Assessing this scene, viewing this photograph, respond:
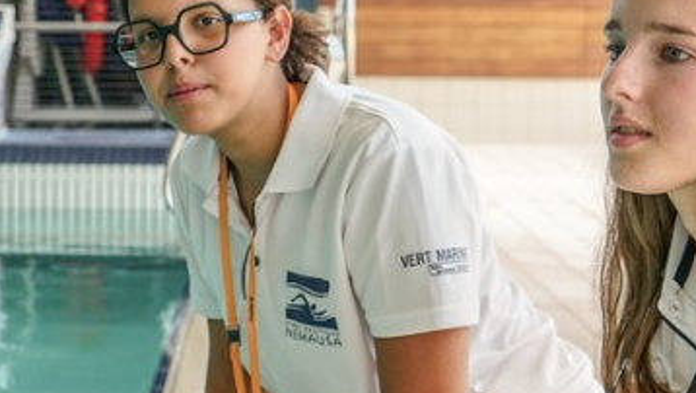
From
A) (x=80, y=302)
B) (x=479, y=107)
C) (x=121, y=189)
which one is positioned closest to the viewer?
(x=80, y=302)

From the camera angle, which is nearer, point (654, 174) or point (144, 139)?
point (654, 174)

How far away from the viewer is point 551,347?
6.89ft

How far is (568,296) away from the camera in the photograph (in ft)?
19.5

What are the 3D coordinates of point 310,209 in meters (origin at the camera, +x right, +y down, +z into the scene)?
(-0.04, 0.01, 1.98)

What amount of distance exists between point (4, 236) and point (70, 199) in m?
0.45

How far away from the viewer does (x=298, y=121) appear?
1992 millimetres

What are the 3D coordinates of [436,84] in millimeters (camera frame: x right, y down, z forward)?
(594, -750, 12172)

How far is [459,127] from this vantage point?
40.1ft

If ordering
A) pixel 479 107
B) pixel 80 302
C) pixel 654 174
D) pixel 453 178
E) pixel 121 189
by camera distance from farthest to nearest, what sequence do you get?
pixel 479 107
pixel 121 189
pixel 80 302
pixel 453 178
pixel 654 174

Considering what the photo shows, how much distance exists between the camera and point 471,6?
40.0 ft

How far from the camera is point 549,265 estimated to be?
6.66 metres

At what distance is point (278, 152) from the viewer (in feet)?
6.63

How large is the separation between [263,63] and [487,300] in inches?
14.3

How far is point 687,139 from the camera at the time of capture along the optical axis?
4.49 ft

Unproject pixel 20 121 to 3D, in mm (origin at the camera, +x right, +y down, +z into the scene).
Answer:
(-2049, -468, 11357)

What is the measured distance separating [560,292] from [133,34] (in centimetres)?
415

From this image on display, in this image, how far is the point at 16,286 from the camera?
6.80 meters

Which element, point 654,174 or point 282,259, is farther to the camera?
point 282,259

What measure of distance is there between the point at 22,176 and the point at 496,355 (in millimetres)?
6618

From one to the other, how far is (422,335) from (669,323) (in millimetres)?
398

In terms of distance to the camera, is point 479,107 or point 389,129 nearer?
point 389,129

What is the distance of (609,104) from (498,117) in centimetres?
1082
